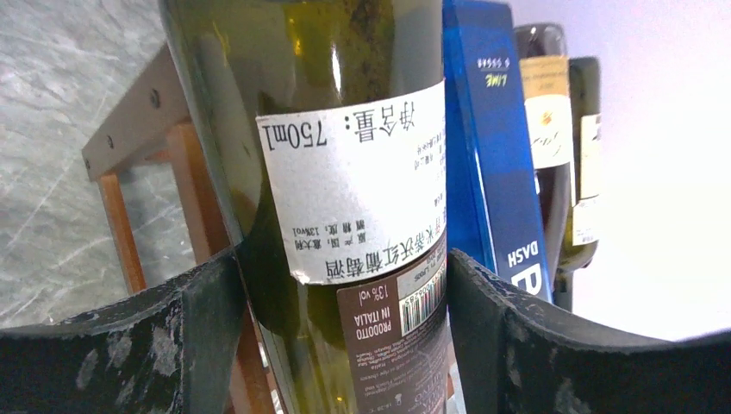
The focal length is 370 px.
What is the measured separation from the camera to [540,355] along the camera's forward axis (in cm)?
6.7

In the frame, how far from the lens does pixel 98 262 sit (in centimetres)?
33.4

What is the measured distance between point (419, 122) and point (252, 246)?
5.7 cm

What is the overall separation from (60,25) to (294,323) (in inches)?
14.97

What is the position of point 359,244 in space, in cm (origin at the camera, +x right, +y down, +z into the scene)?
(-0.1, 0.9, 9.6)

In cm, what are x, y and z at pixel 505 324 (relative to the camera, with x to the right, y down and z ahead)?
(3.2, 2.6, 8.3)

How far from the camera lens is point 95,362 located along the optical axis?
6.0 centimetres

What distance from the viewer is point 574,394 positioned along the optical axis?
5.8 cm

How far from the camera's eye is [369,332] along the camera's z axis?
0.352ft

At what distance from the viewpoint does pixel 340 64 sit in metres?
0.080

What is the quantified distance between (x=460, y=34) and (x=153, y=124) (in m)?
0.161

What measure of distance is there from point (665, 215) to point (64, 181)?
0.772 meters

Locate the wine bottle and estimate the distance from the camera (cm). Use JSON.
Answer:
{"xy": [320, 103], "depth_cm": 8.2}

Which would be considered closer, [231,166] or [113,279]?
[231,166]

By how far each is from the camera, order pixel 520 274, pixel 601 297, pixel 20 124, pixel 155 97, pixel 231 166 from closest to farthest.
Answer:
pixel 231 166
pixel 155 97
pixel 520 274
pixel 20 124
pixel 601 297

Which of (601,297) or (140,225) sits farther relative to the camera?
(601,297)

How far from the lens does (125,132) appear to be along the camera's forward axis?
207mm

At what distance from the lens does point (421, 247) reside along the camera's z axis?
0.106 metres
